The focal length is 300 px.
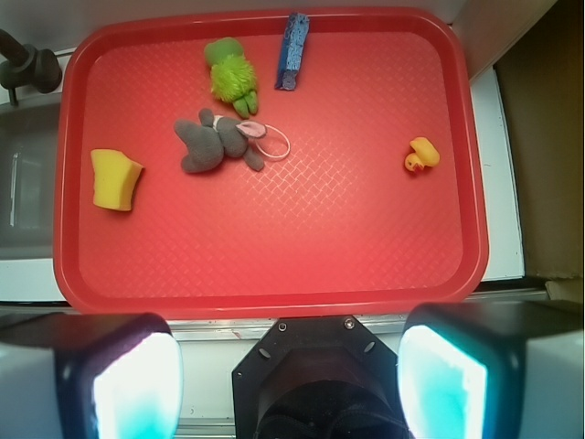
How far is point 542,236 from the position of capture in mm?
287

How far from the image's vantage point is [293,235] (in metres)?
0.305

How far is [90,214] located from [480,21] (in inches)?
17.97

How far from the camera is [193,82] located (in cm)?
31.9

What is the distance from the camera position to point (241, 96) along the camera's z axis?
30.2 centimetres

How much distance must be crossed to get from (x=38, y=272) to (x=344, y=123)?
36.4 centimetres

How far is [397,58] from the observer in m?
0.321

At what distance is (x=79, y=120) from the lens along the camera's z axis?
1.032 ft

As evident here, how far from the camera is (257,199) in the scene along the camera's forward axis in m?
0.309

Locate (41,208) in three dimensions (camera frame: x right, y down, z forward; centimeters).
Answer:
(-26.0, -1.6, 31.5)

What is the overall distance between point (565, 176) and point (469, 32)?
0.183 m

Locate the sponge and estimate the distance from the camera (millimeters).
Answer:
(115, 178), 286 millimeters

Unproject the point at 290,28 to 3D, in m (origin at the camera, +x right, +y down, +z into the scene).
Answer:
(0.013, -0.202, 0.304)

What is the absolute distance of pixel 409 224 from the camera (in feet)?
1.000

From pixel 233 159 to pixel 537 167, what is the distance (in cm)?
31.3
